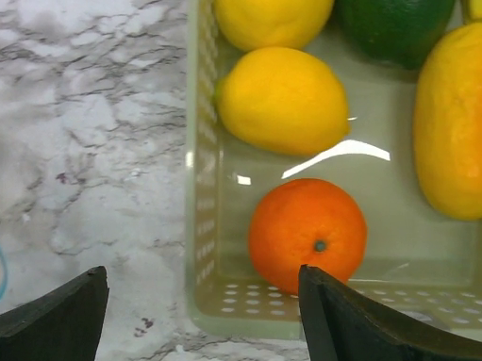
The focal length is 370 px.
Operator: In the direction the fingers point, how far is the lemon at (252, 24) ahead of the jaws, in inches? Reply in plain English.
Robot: The lemon at (252, 24): 5.8 inches.
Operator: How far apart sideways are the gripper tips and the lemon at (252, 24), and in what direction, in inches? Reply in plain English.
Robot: 1.0 inches right, roughly.
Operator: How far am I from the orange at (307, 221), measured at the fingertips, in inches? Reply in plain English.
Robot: It measures 3.4 inches.
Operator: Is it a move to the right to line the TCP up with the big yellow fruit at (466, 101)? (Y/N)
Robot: Y
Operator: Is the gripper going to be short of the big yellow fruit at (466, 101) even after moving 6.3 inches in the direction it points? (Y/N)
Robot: N
